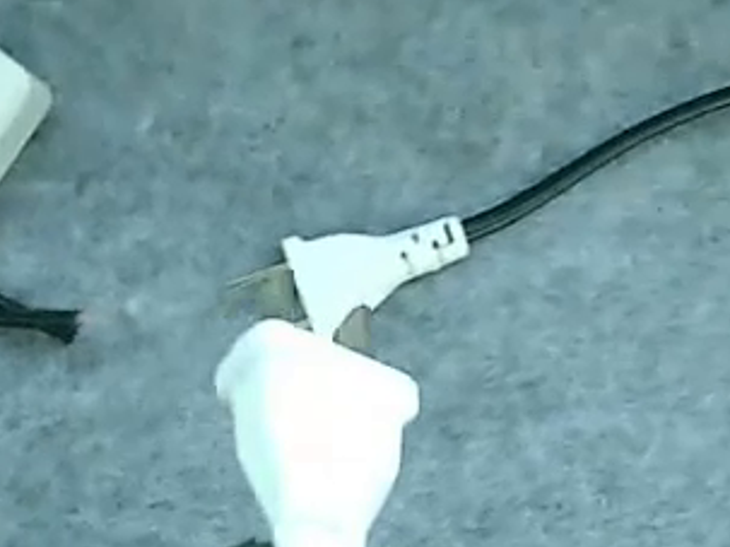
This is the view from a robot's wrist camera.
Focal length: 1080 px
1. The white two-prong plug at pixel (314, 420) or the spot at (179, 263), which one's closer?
white two-prong plug at pixel (314, 420)
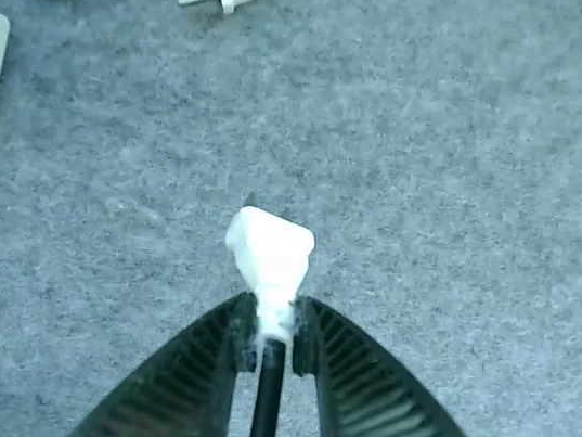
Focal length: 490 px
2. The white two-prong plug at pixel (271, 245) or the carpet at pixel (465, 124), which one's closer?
white two-prong plug
